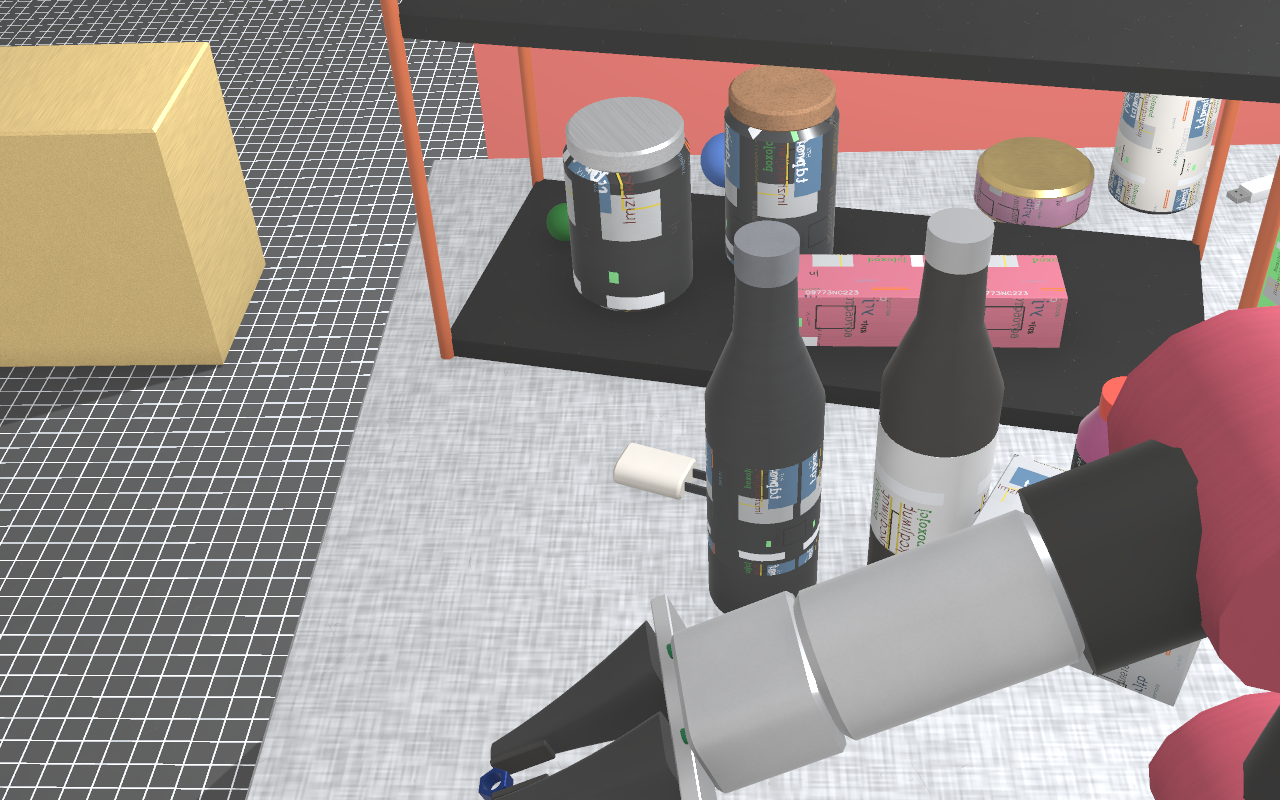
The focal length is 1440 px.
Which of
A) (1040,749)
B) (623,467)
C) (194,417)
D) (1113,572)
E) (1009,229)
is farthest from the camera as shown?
(194,417)

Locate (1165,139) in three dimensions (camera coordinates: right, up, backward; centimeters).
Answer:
(37.5, 18.6, -102.8)

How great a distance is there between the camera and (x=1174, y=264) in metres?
1.00

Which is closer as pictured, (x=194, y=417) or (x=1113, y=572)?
(x=1113, y=572)

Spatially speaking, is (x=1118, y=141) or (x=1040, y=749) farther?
(x=1118, y=141)

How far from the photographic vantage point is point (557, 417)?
3.031ft

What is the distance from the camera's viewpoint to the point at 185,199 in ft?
6.36

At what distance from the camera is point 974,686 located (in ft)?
1.37

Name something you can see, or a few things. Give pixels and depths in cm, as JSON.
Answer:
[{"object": "bottle", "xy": [939, 397], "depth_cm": 69.1}, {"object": "plug", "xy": [1251, 190], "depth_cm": 107.3}]

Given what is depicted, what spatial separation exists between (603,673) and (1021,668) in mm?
130

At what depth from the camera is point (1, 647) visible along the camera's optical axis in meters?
1.69

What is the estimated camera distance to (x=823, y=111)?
92.7cm

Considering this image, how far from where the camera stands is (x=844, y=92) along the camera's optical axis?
1451mm

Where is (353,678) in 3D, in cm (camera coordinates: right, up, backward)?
(-15.3, -14.8, -76.7)

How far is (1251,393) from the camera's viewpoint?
1.317 feet

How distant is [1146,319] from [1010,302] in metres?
0.11

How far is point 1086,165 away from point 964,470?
1.437 feet

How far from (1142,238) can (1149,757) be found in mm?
443
